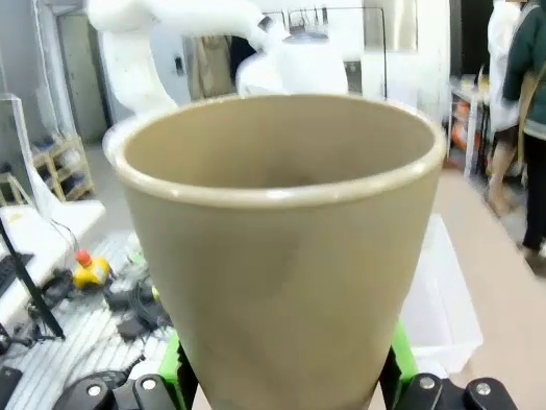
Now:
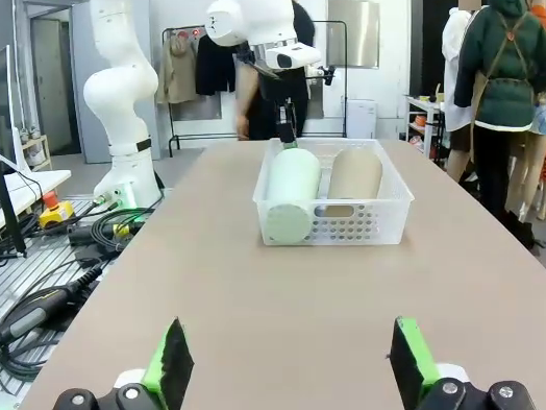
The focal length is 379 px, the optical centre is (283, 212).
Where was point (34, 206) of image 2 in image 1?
[68, 257]
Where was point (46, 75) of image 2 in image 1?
[77, 70]
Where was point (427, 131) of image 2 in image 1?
[471, 124]
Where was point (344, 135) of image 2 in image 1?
hidden
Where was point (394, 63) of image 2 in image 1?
[434, 47]
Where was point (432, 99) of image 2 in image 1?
[476, 89]
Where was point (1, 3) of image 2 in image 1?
[20, 8]
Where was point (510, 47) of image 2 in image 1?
out of view
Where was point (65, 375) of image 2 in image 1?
out of view
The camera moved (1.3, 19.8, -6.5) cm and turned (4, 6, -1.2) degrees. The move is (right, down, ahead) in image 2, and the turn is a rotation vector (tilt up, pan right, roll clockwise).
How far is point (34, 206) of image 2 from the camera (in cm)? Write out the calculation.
Same point in image 1: (68, 257)
Lens distortion: too large to triangulate
Depth by eye ≈ 99.4 cm
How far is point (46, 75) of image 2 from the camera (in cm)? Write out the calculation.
Same point in image 1: (77, 70)
Lens distortion: too large to triangulate
Depth by eye ≈ 408.8 cm
